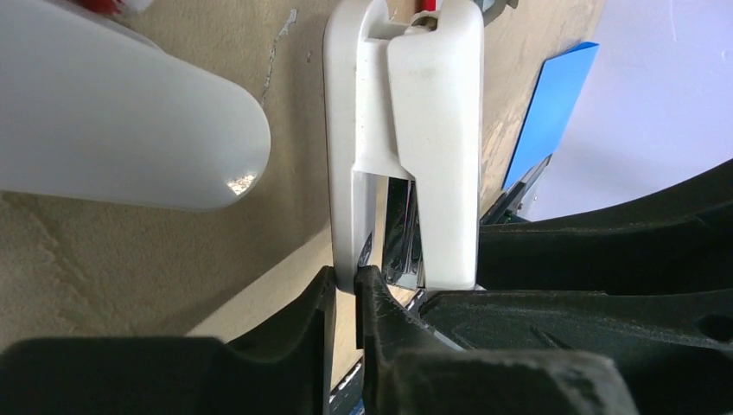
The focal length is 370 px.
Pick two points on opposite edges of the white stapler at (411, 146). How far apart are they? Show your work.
Actual span ≈ 4.2 cm
Edge pixels: (328, 146), (480, 146)
Apparent span = 480 − 328 = 152 px
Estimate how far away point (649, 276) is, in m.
0.140
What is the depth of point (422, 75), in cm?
8.4
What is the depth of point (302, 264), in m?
0.166
